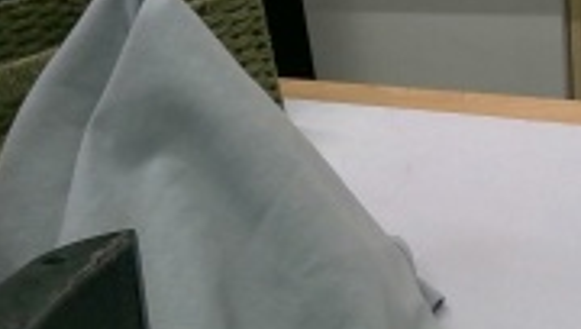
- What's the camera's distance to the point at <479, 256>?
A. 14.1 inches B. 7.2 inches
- A
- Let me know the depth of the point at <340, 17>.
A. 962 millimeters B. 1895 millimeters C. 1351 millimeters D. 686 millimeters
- B
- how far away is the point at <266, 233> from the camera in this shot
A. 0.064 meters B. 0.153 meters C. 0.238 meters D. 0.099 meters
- C
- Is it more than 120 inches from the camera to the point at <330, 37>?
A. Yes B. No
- B
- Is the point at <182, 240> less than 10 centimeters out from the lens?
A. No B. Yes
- A
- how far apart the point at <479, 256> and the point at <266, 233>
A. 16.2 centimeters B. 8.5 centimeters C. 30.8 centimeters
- A
